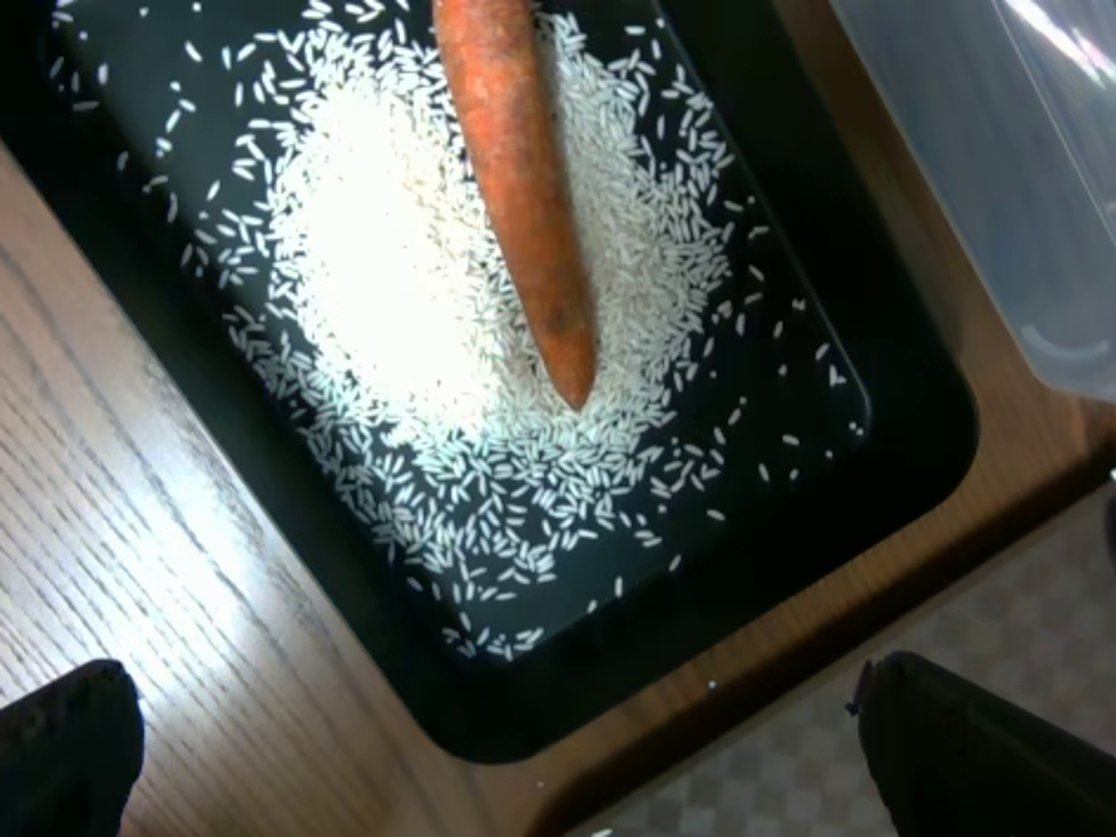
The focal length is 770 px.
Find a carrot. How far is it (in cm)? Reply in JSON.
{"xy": [497, 143], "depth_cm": 21.4}
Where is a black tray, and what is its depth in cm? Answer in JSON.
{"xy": [502, 708], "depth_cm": 25.1}
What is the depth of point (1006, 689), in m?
0.28
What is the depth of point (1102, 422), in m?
0.27
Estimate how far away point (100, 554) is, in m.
0.25
